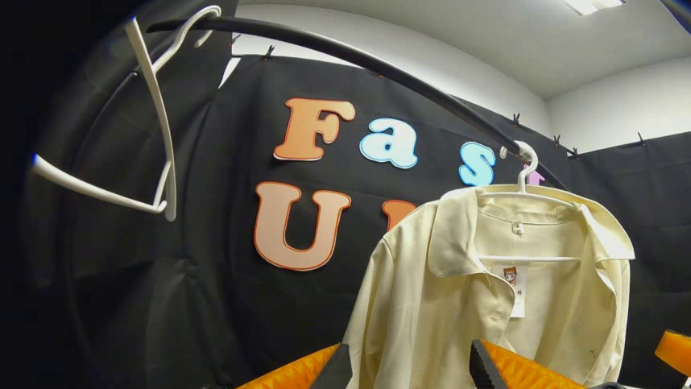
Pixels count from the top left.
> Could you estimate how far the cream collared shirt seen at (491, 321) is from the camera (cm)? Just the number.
21.4
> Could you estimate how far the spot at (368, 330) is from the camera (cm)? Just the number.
29.0
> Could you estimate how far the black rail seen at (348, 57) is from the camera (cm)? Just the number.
21.7
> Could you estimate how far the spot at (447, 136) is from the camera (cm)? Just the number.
96.9
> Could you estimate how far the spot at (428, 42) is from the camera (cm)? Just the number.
151.3
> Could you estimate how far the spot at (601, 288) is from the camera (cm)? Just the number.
16.9
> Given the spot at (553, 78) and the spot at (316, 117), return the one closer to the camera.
spot at (316, 117)
